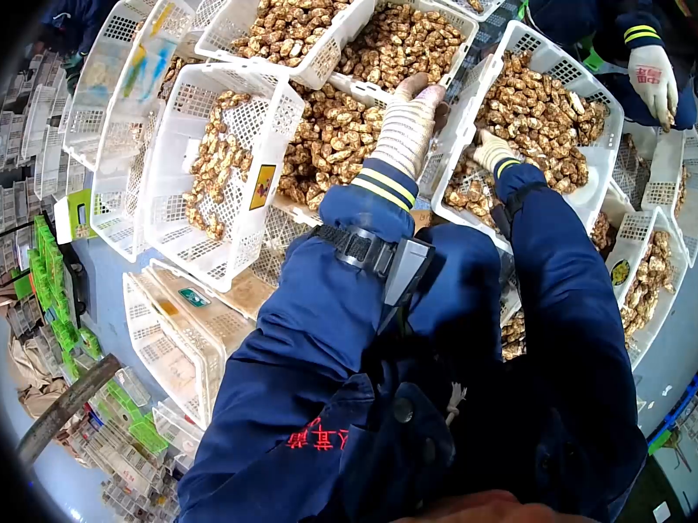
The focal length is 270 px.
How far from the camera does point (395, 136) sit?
0.24 metres

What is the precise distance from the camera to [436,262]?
0.40 meters

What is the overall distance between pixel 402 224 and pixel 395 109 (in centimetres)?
12.7

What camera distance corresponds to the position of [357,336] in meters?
0.26

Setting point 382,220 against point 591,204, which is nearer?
point 382,220

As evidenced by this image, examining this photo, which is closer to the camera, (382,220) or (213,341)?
(382,220)

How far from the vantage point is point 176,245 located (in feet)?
2.06

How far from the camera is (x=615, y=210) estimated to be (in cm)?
55.3

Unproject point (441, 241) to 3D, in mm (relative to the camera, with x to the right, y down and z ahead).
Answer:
(146, -31, 406)

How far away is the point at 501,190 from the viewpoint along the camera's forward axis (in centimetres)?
39.8

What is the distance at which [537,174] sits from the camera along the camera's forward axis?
344mm

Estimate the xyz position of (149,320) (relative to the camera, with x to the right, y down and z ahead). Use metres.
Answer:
(-0.820, 0.240, 0.846)

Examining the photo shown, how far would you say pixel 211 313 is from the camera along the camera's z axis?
29.00 inches

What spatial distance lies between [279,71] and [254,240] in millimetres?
396

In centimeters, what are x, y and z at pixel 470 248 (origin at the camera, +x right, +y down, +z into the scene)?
(18.8, -2.1, 38.7)

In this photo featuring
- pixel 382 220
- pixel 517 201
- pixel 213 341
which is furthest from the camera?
pixel 213 341

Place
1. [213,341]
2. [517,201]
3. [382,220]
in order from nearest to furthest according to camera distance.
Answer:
[382,220] < [517,201] < [213,341]

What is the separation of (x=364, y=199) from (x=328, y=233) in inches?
2.08

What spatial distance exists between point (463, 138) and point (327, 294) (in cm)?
35.6

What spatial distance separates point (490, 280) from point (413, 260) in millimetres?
216

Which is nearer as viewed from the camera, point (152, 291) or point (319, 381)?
point (319, 381)

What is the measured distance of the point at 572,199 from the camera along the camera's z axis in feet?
1.49

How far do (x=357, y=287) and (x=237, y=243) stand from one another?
0.36 m
